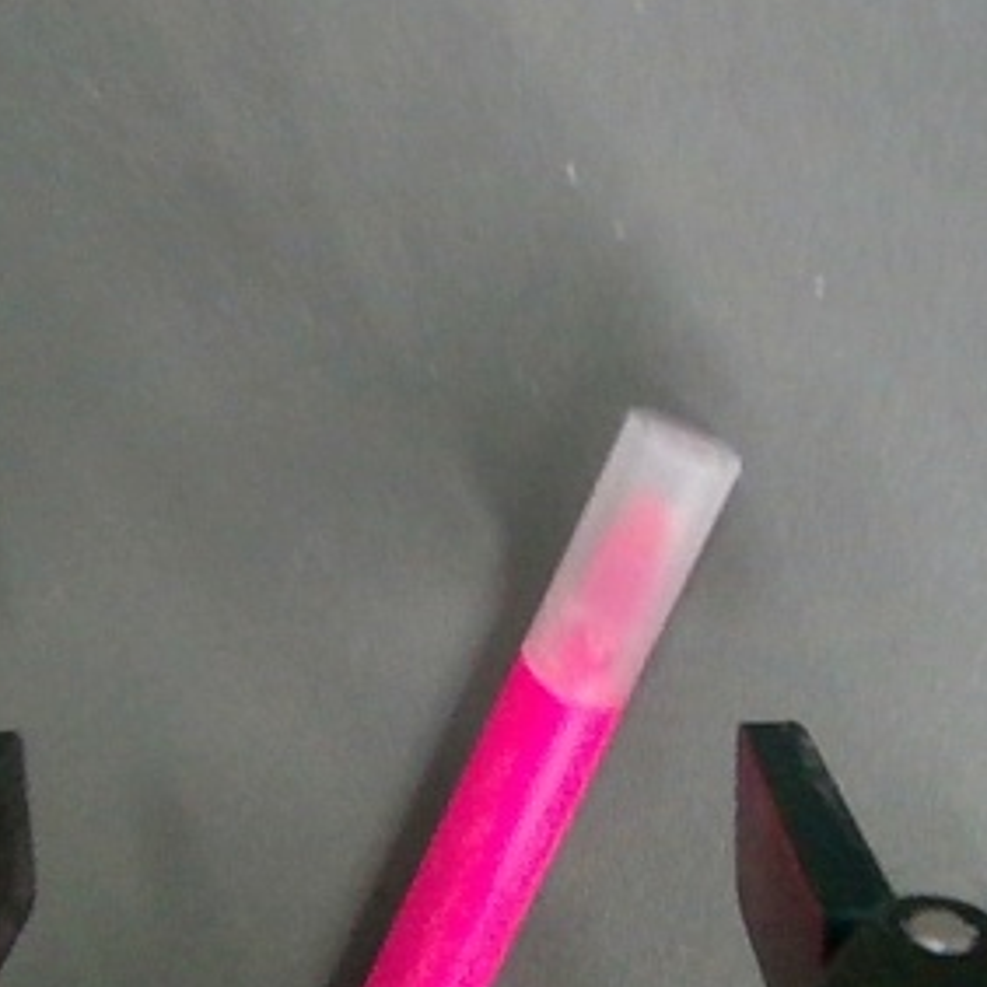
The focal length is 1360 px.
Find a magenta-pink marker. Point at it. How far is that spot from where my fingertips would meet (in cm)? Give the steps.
Where the fingertips would meet: at (387, 829), depth ≈ 16.4 cm
Magenta-pink marker: at (547, 813), depth ≈ 18.1 cm
Ahead = object depth − fingertip depth = 18.1 − 16.4 = 1.7 cm
Right of the fingertips ≈ 2.0 cm
Down from the fingertips ≈ 0.4 cm
Total distance = √(ahead² + right² + down²) = √(1.7² + 2.0² + 0.4²) = 2.7 cm
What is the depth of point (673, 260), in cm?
17.3
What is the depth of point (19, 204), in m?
0.18
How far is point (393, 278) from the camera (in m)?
0.18
